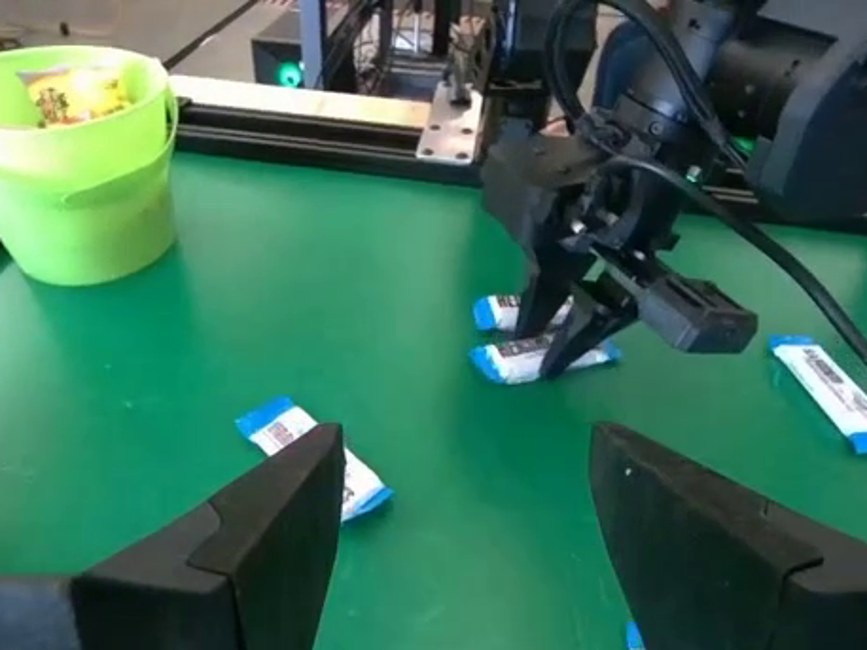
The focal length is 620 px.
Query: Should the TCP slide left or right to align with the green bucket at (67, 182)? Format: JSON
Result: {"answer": "left"}
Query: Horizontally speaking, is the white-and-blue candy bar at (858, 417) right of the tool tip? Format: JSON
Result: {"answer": true}
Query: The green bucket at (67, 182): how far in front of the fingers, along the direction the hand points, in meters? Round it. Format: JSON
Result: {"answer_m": 0.27}
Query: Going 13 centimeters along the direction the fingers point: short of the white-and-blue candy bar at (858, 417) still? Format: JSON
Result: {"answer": true}
